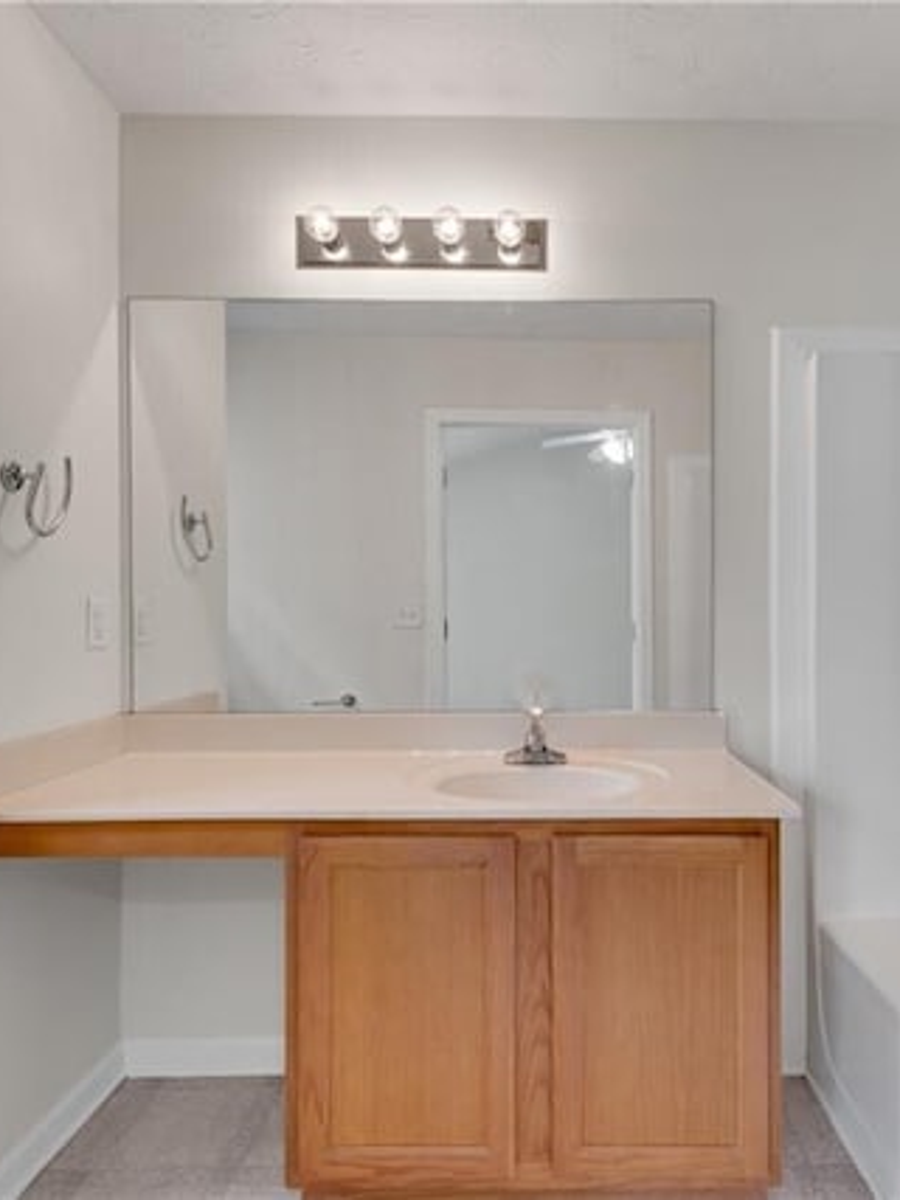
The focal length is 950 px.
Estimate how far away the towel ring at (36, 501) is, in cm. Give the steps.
Edges: (39, 461), (39, 538)
Physical span ~ 15.6 cm
Span in pixels = 538 - 461 = 77 px
Distance = focal length * physical span / span in pixels = 950 * 15.6 / 77 = 192.5 cm
